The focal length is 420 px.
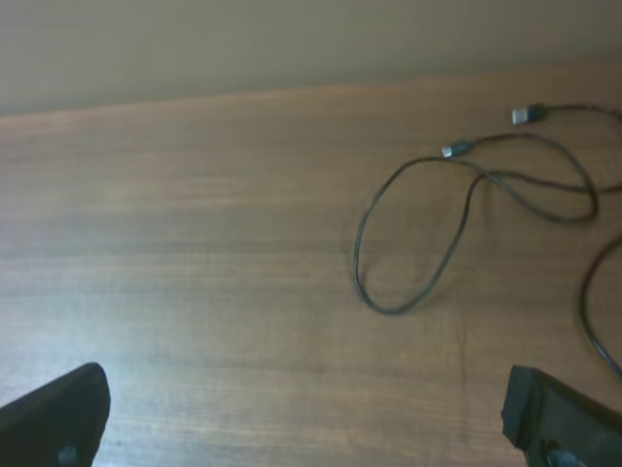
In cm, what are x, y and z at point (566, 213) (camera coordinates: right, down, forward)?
(21.2, -1.7, 34.4)

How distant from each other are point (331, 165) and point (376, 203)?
0.222 ft

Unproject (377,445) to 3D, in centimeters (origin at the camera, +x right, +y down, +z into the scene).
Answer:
(4.2, 13.5, 26.6)

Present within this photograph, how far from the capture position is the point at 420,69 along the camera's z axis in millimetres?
480

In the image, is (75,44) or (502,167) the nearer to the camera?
(502,167)

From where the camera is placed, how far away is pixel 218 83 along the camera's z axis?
51.9cm

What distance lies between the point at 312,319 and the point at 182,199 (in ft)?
0.636

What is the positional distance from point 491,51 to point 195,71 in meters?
0.342

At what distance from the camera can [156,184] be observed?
44.2 centimetres

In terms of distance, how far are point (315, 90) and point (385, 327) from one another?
307mm

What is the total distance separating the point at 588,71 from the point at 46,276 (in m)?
0.587

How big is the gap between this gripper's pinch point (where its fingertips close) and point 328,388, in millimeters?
211

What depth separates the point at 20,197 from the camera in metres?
0.466

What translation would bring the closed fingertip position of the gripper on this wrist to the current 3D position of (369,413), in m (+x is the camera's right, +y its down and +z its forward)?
(0.039, 0.085, 0.184)

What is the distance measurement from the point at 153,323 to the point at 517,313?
28.3cm

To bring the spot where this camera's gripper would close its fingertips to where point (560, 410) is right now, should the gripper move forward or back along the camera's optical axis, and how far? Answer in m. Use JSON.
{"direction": "back", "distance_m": 0.019}

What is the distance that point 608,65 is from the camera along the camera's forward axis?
44.3 cm

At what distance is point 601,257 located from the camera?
1.039ft

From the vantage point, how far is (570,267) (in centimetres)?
31.6

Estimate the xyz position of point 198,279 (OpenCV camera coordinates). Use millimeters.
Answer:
(-97, 40, 363)

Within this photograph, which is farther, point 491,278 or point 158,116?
point 158,116

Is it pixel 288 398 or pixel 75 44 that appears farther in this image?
pixel 75 44

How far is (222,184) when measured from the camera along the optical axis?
42.7 centimetres

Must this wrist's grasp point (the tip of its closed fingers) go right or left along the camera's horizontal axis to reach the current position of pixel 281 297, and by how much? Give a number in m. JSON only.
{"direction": "left", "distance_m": 0.024}

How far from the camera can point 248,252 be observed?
1.220 ft

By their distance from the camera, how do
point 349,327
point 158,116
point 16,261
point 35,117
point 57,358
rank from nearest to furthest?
point 349,327, point 57,358, point 16,261, point 158,116, point 35,117

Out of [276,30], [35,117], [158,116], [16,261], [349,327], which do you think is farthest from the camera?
[35,117]
